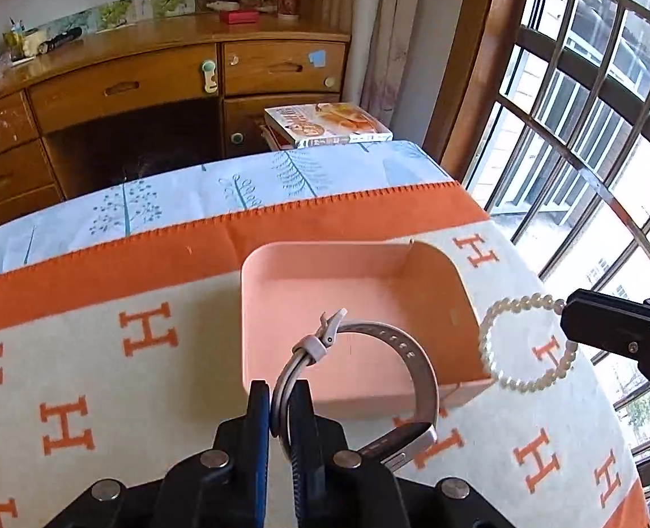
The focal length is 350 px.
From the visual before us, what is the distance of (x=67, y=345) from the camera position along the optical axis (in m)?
0.228

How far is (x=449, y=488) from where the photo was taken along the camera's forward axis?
65mm

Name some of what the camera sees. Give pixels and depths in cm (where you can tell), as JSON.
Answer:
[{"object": "pink tray", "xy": [331, 271], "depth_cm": 30.5}, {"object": "pale pink wristwatch", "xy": [388, 373], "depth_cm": 25.9}, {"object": "orange-and-cream blanket", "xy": [105, 373], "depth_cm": 22.1}, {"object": "wooden desk", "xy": [139, 90], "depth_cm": 70.1}, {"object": "pearl bracelet", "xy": [529, 342]}]

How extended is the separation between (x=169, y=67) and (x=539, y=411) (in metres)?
0.942

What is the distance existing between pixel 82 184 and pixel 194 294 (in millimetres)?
950

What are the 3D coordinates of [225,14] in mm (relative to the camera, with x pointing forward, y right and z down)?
(778, -245, -724)

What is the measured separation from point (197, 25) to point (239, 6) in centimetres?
28.9

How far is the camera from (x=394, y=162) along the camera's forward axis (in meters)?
0.473

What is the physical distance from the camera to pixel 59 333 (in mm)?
233

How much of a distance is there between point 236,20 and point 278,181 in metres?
0.718

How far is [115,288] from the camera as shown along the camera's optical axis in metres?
0.273

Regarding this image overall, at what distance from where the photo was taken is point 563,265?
70.3 cm

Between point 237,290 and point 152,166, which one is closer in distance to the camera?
point 237,290

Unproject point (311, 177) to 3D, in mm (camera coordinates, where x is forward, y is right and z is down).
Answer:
(417, -15, -105)

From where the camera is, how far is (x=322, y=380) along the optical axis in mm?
249

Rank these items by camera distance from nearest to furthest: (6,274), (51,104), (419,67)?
(6,274) < (51,104) < (419,67)

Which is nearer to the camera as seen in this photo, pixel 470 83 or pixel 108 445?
pixel 108 445

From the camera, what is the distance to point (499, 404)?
0.258 meters
